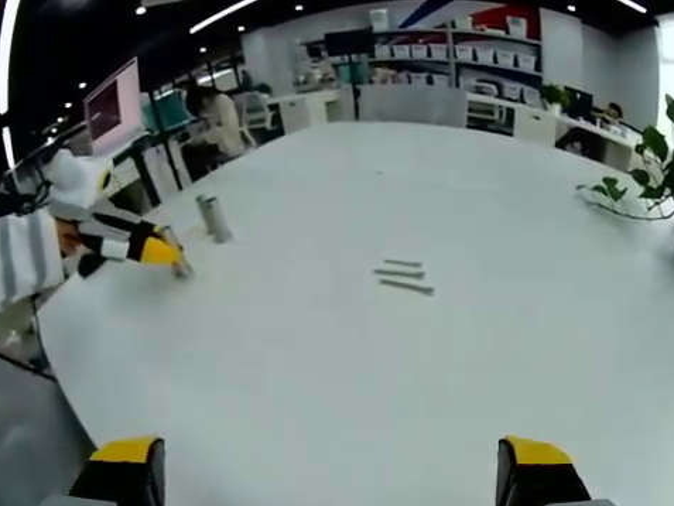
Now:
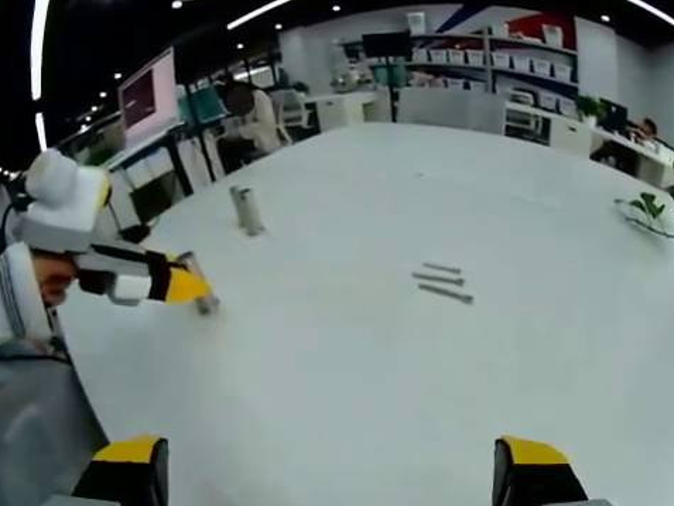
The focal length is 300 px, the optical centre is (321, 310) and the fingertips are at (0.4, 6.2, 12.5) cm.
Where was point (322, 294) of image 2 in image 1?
[290, 296]
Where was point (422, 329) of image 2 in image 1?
[387, 324]
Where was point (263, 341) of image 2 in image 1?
[236, 342]
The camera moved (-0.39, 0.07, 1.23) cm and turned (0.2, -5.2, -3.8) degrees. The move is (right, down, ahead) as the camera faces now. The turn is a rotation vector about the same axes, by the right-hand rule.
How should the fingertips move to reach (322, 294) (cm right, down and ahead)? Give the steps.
Match in image 1: (290, 296)
Lens distortion: small
With the camera's turn undone = (290, 296) rotated by (-0.2, 5.2, 3.8) degrees = (318, 296)
Shift in x = 318 - 322 = -4 px, too small to triangulate
Estimated depth: about 28.5 cm
Right of the camera = (x - centre x) * depth / focal length = (322 - 321) * 28.5 / 300 = 0.1 cm
Down from the camera = (y - centre y) * depth / focal length = (294 - 310) * 28.5 / 300 = -1.5 cm
Offset = (right, down, depth) - fingertips = (0.1, -1.5, 28.5) - (0.4, 6.2, 12.5) = (-0.3, -7.7, 16.0) cm
Is that point where the fingertips would close? no
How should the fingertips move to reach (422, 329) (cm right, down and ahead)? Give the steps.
Match in image 1: (387, 324)
Lens distortion: small
With the camera's turn undone = (387, 324) rotated by (-0.2, 5.2, 3.8) degrees = (415, 331)
Shift in x = 415 - 422 = -7 px, too small to triangulate
Estimated depth: about 23.3 cm
Right of the camera: about 8.2 cm
Down from the camera: about 1.5 cm
Offset = (right, down, depth) - fingertips = (8.2, 1.5, 23.3) - (0.4, 6.2, 12.5) = (7.8, -4.7, 10.8) cm
Is that point where the fingertips would close? no
